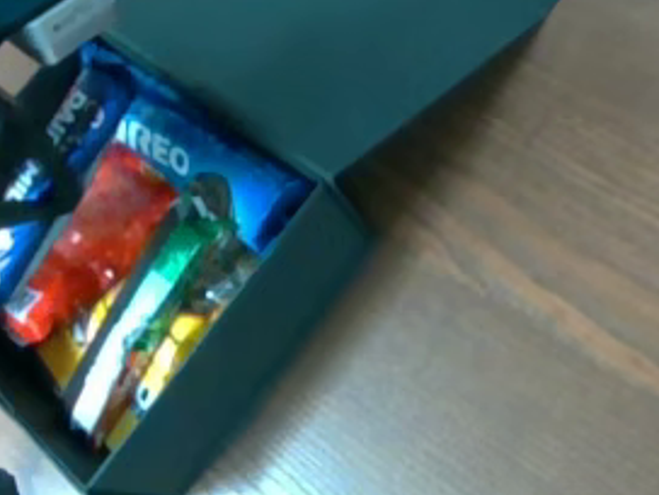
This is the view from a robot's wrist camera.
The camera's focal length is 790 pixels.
So how far away from us is the spot at (8, 435) in this picture?
Roughly 18.8 in.

So how far away from us is the spot at (604, 340) in this picture?
Roughly 15.0 in.

So how far away from us is the spot at (529, 484) in this picture?
Roughly 14.6 in.

So how far away from us is the spot at (25, 239) in this picture?
Roughly 15.5 in.

So how far away from us is the spot at (408, 57) in this picture?
Roughly 16.8 in.

So how far away from us is the spot at (216, 49) in this picture?
Roughly 16.9 in.

